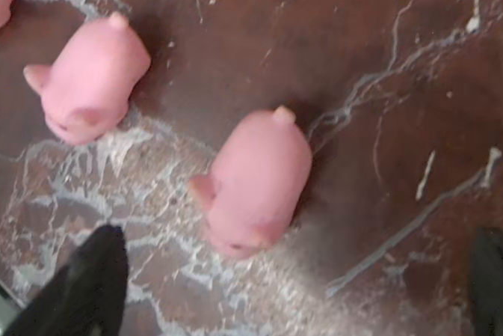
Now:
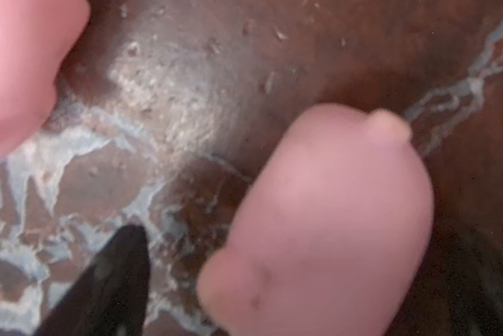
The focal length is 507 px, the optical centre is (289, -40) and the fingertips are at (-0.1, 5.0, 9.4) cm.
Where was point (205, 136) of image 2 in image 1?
[203, 134]
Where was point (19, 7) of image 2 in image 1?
[121, 51]
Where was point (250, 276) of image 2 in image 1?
[212, 188]
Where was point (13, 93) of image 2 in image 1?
[113, 94]
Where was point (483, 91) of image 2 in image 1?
[351, 114]
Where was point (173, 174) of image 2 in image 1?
[185, 156]
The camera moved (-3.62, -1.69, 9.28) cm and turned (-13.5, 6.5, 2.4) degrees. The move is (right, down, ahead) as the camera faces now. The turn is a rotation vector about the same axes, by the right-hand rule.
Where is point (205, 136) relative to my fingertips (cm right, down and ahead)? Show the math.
Same point in image 1: (203, 134)
Lens distortion: small
With the camera's turn undone = (203, 134) rotated by (13.5, -6.5, -2.4) degrees = (153, 15)
Shift in y = 15 - 136 = -121 px
Pixels from centre = 15 - (-40) = 55 px
Depth = (focal length * move down - pixels from centre * move ahead) / shift = (507 * (-1.69) - 55 * 9.28) / (-121) = (-856.83 - 510.4) / (-121) = -1367.23 / (-121) = 11.3 cm
Right of the camera: about -1.9 cm
Down from the camera: about 3.7 cm
From the fingertips = (right, down, depth) - fingertips = (-1.9, 3.7, 11.3) - (-0.1, 5.0, 9.4) = (-1.8, -1.3, 1.9) cm
Would the fingertips close on that exact spot? no
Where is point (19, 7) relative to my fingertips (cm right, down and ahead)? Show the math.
Same point in image 1: (121, 51)
Lens distortion: small, but non-square pixels can throw off triangulation
Estimated depth: about 9.0 cm
Right of the camera = (x - centre x) * depth / focal length = (19 - 289) * 9.0 / 507 = -4.8 cm
Down from the camera = (y - centre y) * depth / focal length = (7 - (-40)) * 9.0 / 507 = 0.8 cm
From the fingertips = (right, down, depth) - fingertips = (-4.8, 0.8, 9.0) - (-0.1, 5.0, 9.4) = (-4.7, -4.2, -0.4) cm
Would the fingertips close on that exact spot? no
